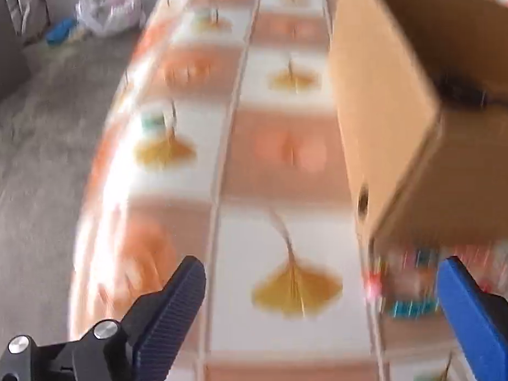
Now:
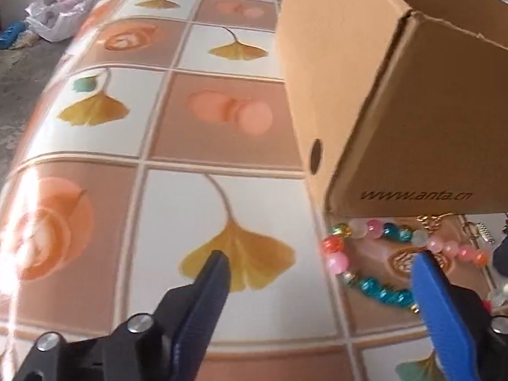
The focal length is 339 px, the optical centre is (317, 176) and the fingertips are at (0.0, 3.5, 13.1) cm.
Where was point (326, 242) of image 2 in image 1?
[368, 275]
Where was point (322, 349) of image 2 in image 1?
[359, 363]
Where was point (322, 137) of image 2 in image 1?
[369, 189]
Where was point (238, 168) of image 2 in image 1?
[298, 206]
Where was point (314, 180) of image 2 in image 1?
[361, 223]
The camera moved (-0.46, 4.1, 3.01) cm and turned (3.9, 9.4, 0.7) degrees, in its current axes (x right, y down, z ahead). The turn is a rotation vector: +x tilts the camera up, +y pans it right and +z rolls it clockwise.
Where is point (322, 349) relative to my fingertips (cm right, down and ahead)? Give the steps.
Match in image 1: (359, 363)
Lens distortion: too large to triangulate
Depth by eye ≈ 13.0 cm
Right of the camera ≈ 0.2 cm
Down from the camera ≈ 7.3 cm
Offset = (right, down, depth) - fingertips = (0.2, 7.3, 13.0) - (0.0, 3.5, 13.1) = (0.2, 3.8, -0.1) cm
Between the fingers? no
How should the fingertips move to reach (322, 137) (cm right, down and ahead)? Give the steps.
Match in image 1: (369, 189)
Lens distortion: small
Corrected for the turn = (369, 189) rotated by (-3.9, -9.4, -0.7) degrees = (313, 212)
Shift in y = 212 - 137 = 75 px
Pixels from centre = 212 - 176 = 36 px
Depth = (focal length · move down - pixels from centre · move ahead) / shift = (339 · 4.1 - 36 · 3.01) / 75 = (1389.9 - 108.36) / 75 = 1281.54 / 75 = 17.1 cm
Right of the camera = (x - centre x) · depth / focal length = (322 - 317) · 17.1 / 339 = 0.3 cm
Down from the camera = (y - centre y) · depth / focal length = (137 - 176) · 17.1 / 339 = -2.0 cm
Offset = (right, down, depth) - fingertips = (0.3, -2.0, 17.1) - (0.0, 3.5, 13.1) = (0.3, -5.5, 4.0) cm
Between the fingers? no
